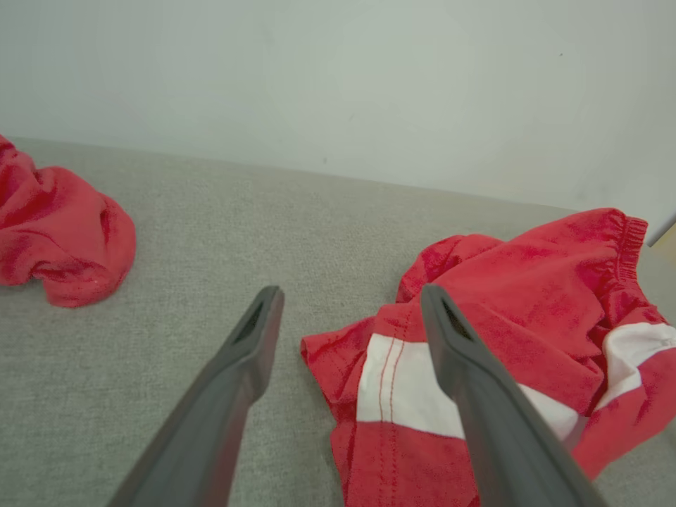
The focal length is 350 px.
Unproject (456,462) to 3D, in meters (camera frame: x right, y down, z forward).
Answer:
(0.044, 0.078, 0.128)

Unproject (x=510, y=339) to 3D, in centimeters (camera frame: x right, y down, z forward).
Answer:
(8.0, 4.0, 16.1)

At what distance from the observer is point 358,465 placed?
0.132m

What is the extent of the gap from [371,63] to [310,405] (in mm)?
542

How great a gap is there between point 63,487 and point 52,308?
3.20 inches

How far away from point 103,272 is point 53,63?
0.457 metres

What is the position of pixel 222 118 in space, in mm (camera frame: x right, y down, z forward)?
(-183, -213, 542)

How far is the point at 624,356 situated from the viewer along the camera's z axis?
192mm

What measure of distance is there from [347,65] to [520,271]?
46.1cm

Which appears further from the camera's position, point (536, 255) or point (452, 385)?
point (536, 255)

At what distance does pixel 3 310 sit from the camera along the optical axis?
6.01 inches

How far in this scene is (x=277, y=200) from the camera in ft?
0.967

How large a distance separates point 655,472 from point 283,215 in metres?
0.291

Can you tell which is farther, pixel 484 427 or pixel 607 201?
pixel 607 201

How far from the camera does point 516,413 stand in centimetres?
6.1

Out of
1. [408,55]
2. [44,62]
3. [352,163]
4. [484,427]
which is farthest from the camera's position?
[352,163]

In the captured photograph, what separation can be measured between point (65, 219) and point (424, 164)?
65.4cm

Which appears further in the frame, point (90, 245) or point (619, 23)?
point (619, 23)

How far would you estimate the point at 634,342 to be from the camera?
204 mm

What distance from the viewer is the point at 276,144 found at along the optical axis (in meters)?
0.597

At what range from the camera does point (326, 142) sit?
2.031 ft

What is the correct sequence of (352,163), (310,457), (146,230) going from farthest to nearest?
(352,163)
(146,230)
(310,457)

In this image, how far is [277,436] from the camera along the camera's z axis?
0.147 m
